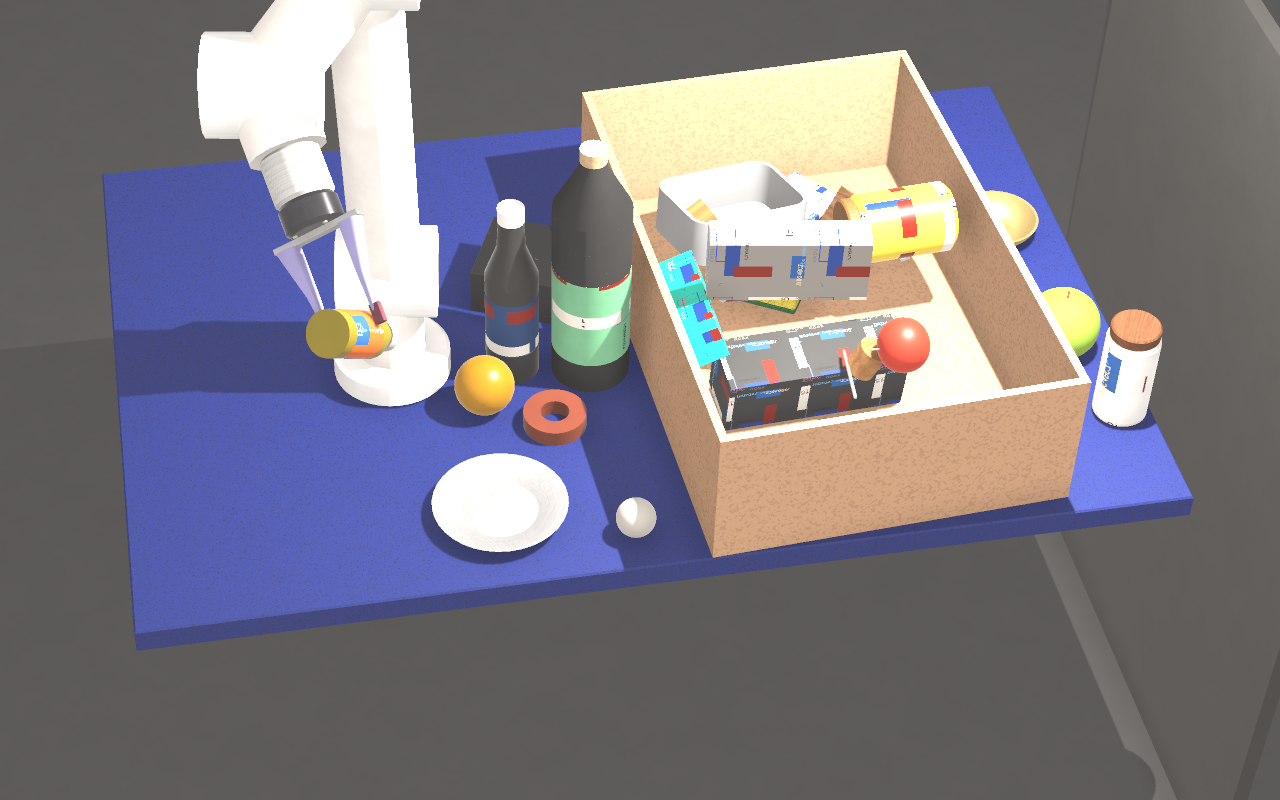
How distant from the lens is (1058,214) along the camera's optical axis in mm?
4210

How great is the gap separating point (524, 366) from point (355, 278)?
233 mm

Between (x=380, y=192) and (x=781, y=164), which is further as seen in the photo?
(x=781, y=164)

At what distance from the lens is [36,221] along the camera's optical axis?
412.8cm

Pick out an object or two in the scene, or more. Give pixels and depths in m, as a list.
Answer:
- bottle (512,296): 2.743 m

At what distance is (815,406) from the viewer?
109.82 inches

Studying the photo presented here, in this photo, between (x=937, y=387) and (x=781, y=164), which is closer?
(x=937, y=387)

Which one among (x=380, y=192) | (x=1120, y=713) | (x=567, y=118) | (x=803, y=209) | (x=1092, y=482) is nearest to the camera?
(x=380, y=192)

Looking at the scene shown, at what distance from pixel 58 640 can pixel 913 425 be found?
1.437 meters

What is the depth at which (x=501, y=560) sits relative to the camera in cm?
263.8

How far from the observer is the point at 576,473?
107.62 inches

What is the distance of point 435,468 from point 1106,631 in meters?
1.209

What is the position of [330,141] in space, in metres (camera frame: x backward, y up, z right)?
(-4.302, 0.442, -0.529)

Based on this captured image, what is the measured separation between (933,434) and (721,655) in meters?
0.960

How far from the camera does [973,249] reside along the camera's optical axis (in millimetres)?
2874

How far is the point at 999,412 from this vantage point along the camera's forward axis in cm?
260.6

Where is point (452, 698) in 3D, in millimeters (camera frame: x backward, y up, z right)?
(-3421, -406, -255)

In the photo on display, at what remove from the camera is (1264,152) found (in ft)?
9.236
